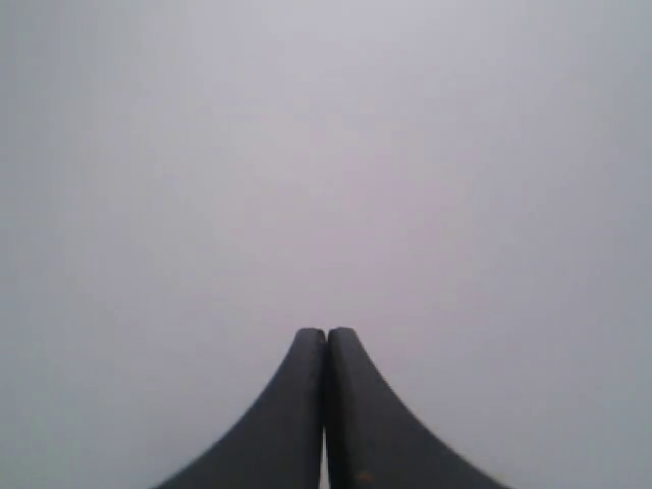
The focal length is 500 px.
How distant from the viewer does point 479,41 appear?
0.473m

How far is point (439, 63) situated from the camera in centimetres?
47.2

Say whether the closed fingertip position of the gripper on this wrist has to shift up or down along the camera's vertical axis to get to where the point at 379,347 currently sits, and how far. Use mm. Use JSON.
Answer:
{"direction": "down", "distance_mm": 79}

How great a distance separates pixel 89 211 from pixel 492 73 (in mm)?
397

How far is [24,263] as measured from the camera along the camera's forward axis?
0.468 m

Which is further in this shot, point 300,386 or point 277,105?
point 277,105

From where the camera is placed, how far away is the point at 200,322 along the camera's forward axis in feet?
1.499

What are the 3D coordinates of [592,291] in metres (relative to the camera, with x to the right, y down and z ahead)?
(0.239, 0.060, 0.451)

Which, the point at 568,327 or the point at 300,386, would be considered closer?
the point at 300,386

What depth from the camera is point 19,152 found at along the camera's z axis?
0.480 m

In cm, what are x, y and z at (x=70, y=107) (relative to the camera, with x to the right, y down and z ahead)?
(-24.1, -11.1, 48.3)

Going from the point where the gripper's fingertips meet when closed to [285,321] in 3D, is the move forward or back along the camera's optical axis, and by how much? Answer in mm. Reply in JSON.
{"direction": "forward", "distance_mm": 334}

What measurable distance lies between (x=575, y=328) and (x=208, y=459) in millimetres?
454

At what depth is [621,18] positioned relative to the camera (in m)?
0.470

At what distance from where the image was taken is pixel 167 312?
459 millimetres

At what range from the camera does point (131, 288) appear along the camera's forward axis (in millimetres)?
462

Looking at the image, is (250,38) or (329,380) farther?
(250,38)

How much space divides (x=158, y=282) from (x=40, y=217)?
0.421 feet

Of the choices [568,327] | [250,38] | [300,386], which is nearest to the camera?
[300,386]

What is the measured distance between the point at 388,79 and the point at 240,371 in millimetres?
300

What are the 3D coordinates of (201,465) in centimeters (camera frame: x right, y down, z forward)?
(-1.6, 3.1, 6.5)

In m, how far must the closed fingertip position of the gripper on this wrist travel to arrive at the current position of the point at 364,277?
0.339

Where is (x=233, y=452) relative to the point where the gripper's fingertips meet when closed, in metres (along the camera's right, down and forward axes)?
(-0.012, -0.001, -0.051)

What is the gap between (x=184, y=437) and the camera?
44.8 centimetres

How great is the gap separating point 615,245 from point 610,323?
0.070 metres

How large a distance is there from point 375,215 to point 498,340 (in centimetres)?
15.6

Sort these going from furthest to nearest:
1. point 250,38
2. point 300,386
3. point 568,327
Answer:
point 250,38 > point 568,327 > point 300,386
